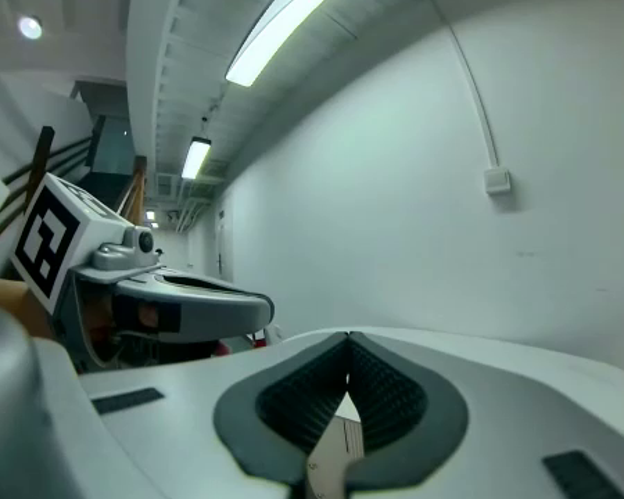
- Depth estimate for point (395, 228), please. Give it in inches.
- The depth is 35.1in.
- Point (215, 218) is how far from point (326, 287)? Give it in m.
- That's roughly 3.291m.
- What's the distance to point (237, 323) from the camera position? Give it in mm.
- 125mm from the camera.
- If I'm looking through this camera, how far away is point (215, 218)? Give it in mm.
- Roughly 3872mm.
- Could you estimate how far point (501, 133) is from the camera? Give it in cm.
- I'd estimate 48.5cm.
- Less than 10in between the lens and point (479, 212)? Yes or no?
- no
